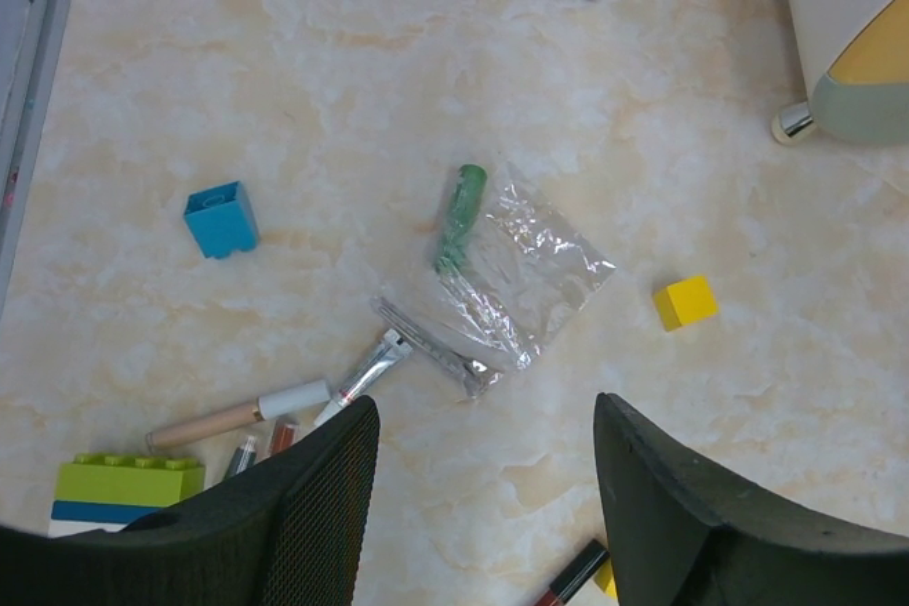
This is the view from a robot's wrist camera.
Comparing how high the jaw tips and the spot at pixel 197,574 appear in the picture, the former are higher.
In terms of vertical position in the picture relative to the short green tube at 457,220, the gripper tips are further down.
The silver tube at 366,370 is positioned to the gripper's left.
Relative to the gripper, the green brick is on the left.
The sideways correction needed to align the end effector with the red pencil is 0.04 m to the right.
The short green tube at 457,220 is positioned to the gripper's left.
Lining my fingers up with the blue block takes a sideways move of 0.15 m to the left.
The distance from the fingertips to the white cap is 0.22 m.
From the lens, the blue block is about 0.34 m away.
